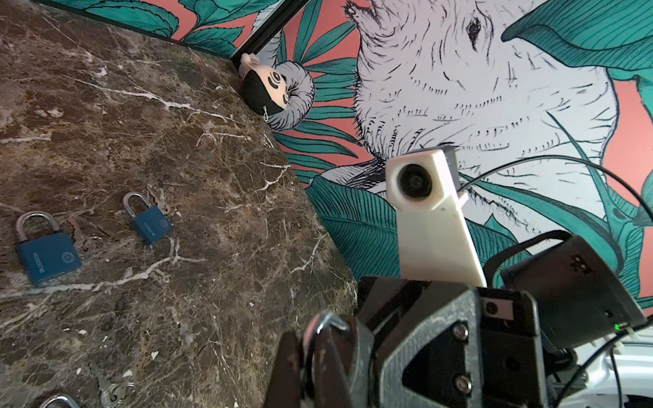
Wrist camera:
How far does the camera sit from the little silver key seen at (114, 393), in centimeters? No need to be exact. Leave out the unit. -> 28
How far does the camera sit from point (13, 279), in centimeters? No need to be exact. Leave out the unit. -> 26
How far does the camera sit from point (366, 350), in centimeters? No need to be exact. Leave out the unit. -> 12
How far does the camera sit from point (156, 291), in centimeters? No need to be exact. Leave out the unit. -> 35
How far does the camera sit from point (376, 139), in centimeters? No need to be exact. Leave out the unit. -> 74
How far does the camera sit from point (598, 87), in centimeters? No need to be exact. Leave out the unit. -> 57
